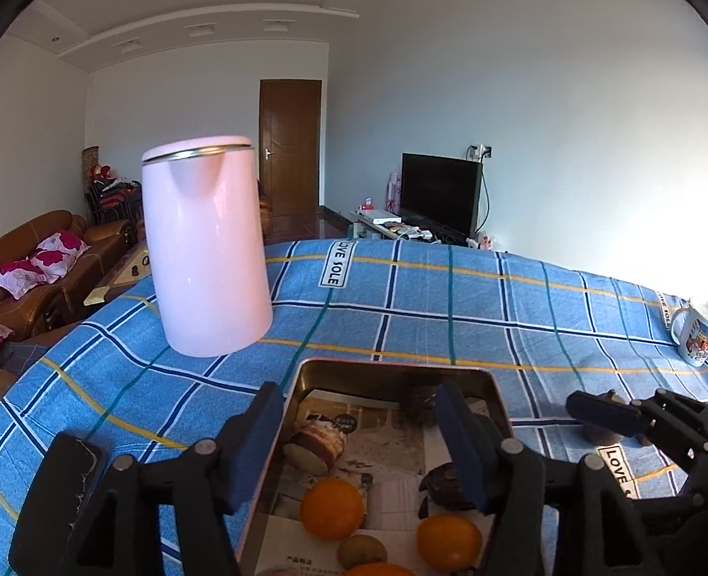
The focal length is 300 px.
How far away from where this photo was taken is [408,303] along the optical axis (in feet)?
1.227

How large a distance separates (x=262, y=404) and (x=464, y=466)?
7.3cm

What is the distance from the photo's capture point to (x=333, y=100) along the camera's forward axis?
354.9cm

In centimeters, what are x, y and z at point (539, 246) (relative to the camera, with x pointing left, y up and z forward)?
(-94.5, 22.9, 131.8)

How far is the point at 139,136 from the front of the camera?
2.842m

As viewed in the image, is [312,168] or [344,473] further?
[312,168]

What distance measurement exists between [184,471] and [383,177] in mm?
2876

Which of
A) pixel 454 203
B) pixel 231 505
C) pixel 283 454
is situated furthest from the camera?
pixel 454 203

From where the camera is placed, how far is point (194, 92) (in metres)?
2.945

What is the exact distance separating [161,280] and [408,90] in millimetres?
2511

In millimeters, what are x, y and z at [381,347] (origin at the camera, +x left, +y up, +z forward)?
(-29, -62, 309)

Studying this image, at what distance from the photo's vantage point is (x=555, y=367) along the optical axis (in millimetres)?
275

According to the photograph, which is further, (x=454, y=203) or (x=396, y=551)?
(x=454, y=203)

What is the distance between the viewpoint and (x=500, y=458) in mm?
68

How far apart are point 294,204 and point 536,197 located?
358.5 centimetres

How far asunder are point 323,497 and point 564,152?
1.565m

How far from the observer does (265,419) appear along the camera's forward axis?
96 millimetres

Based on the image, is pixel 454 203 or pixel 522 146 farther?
pixel 454 203

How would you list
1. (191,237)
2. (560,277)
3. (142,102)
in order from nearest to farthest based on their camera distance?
(191,237)
(560,277)
(142,102)

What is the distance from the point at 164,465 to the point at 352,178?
355.8 centimetres

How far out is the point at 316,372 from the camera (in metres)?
0.228

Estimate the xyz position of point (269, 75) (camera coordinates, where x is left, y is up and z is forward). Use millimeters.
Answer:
(1160, 2960, 3287)

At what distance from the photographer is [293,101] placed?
3617 mm
